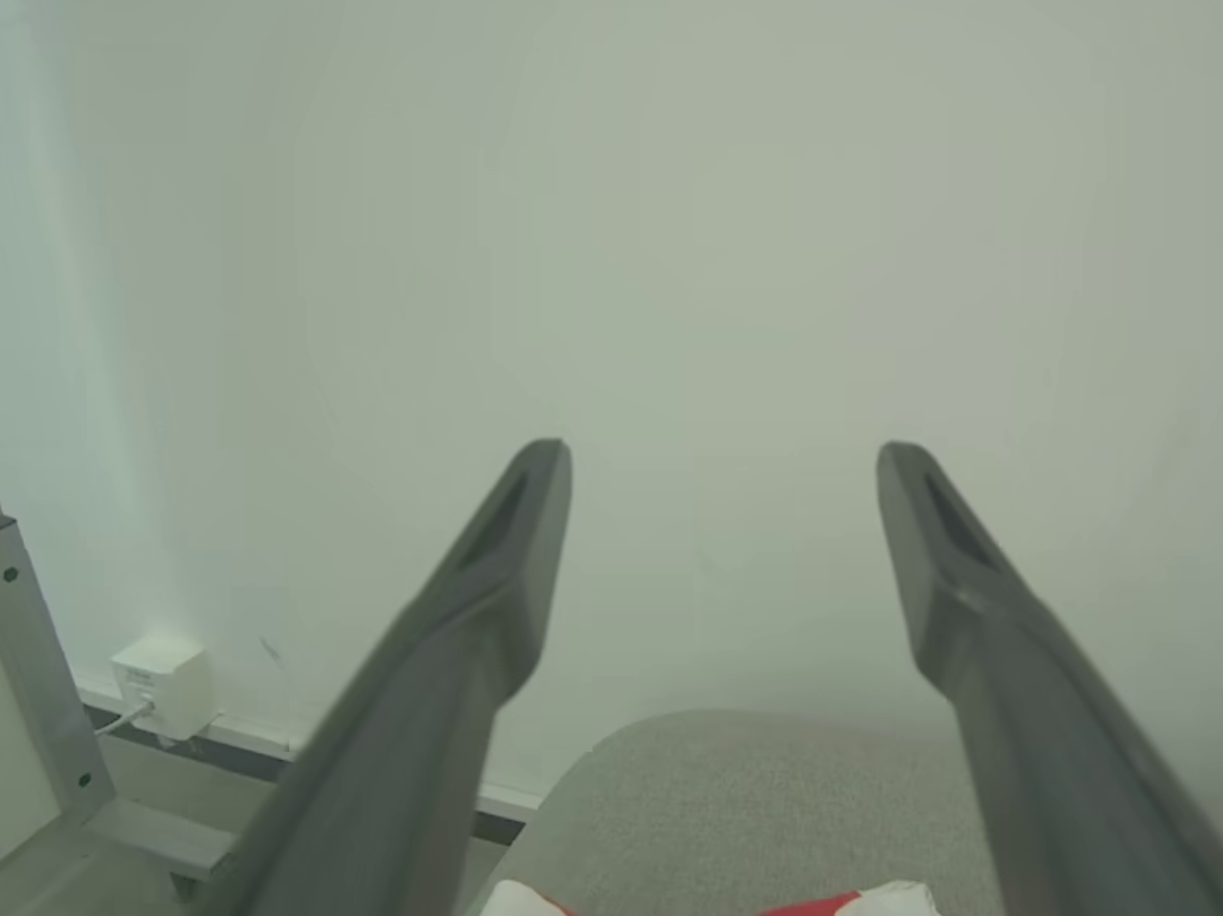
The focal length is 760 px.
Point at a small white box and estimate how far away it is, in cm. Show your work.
Pixel: (163, 673)
Opposite edges: (151, 637), (184, 738)
Apparent size = √((184 - 151)² + (738 - 637)²) = 106 px
True size ≈ 11.4 cm
Depth = focal length · true size / apparent size = 760 · 11.4 / 106 = 81.7 cm
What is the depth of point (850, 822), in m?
0.369
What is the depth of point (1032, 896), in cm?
6.2
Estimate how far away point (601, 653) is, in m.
0.646
